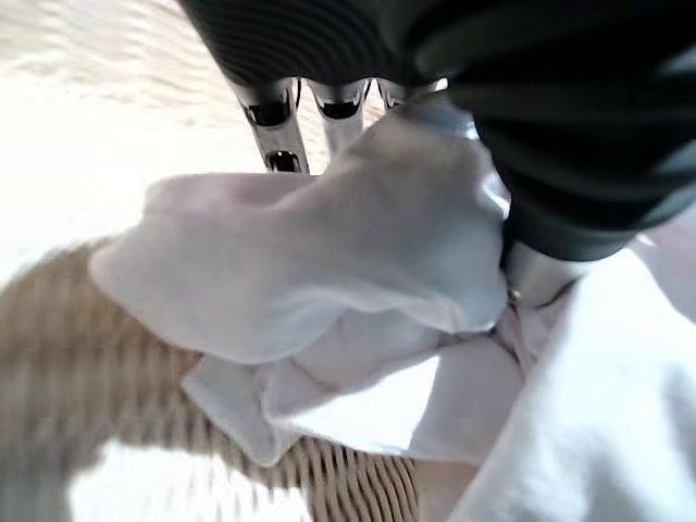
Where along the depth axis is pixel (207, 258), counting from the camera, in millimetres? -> 88 millimetres
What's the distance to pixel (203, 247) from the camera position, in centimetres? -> 8.8 centimetres
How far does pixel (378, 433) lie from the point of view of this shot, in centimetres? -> 10.5 centimetres
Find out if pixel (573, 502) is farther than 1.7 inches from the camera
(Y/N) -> Y
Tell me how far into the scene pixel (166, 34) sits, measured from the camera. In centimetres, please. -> 17.0 centimetres
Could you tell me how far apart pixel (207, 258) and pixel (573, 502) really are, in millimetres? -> 113 millimetres
